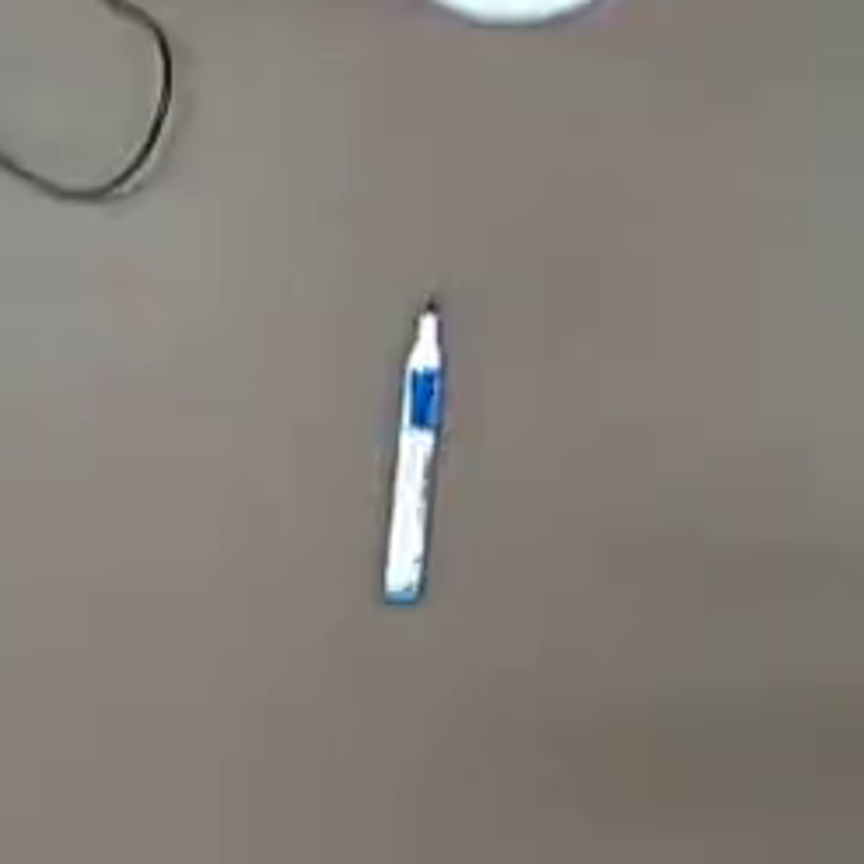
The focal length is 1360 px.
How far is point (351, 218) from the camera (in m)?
0.615
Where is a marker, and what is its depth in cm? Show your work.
Location: (425, 365)
Opposite edges: (401, 604), (431, 301)
Size in the image = √((431 − 401)² + (604 − 301)²) = 304 px
True size ≈ 13.8 cm
Distance = focal length × true size / size in the image = 1360 × 13.8 / 304 = 61.7 cm
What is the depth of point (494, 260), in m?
0.613
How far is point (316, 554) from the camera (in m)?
0.630
